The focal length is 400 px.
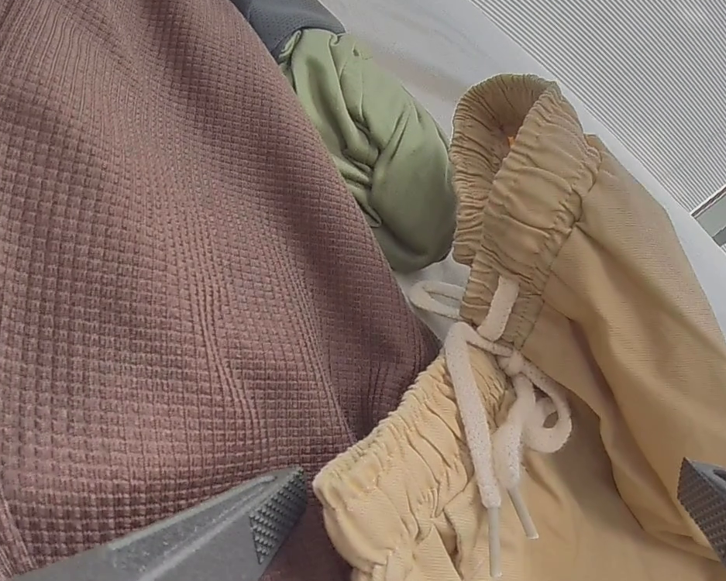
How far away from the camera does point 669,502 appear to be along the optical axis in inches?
4.62

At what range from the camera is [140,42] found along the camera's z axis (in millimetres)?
110

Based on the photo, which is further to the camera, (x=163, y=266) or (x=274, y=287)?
(x=274, y=287)

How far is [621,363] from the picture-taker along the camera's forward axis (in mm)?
106

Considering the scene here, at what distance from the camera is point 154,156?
0.099 m

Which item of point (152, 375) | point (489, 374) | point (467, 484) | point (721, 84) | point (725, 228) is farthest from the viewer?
point (725, 228)

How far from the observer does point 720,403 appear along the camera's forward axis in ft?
0.308

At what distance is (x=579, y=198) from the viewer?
10.8 cm

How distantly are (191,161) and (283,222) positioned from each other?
3.2 cm

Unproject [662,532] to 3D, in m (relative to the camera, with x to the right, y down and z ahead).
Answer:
(0.126, 0.114, 0.131)

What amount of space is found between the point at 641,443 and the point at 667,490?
1.10 inches

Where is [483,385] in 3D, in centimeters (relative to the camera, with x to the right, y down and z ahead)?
(3.7, 3.1, 12.3)

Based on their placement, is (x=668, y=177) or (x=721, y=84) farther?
(x=668, y=177)

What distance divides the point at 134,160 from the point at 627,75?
128.0cm

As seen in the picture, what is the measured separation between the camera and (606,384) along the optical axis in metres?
0.117

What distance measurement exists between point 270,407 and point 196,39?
0.119 metres

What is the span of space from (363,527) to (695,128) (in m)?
1.434

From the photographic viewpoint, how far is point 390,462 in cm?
9.3

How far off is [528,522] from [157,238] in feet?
0.416

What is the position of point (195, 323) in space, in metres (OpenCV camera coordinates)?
(-0.036, 0.007, 0.087)

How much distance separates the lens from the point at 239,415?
0.284 feet

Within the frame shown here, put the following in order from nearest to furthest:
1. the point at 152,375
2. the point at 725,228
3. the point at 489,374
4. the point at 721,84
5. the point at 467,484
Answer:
the point at 152,375, the point at 467,484, the point at 489,374, the point at 721,84, the point at 725,228

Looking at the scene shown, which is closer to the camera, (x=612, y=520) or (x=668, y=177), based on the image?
(x=612, y=520)
